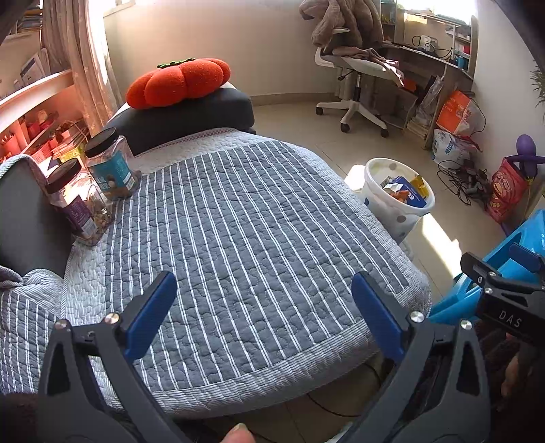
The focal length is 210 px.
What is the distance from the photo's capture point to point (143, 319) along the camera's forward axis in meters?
0.069

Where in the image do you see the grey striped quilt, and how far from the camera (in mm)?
(238, 222), 373 mm

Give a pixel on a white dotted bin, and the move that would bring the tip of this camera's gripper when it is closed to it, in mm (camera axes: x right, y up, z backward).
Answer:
(392, 208), offset (254, 47, -226)

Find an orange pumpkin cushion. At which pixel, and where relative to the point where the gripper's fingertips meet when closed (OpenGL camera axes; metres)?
(177, 82), offset (-0.236, 0.400, -0.329)

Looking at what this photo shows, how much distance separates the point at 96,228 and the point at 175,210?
185 millimetres

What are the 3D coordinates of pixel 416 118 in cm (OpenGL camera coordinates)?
(115.8, 72.3, -114.4)

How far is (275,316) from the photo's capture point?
0.835 feet

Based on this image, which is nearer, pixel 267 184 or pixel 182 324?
pixel 182 324

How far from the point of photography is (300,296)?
0.273 metres

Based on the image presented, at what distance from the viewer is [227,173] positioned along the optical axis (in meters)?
0.471

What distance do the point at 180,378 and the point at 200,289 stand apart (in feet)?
0.451

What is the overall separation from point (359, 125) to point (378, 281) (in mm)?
1392

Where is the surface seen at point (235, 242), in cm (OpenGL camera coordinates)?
(-4.6, -4.6, -34.4)

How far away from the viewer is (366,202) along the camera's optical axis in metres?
0.421

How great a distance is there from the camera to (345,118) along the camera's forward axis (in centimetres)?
120.0

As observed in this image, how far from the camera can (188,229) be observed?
364 millimetres

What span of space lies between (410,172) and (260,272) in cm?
44.5

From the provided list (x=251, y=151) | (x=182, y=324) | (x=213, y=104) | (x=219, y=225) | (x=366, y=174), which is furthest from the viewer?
(x=213, y=104)

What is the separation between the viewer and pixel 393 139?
3.969 ft
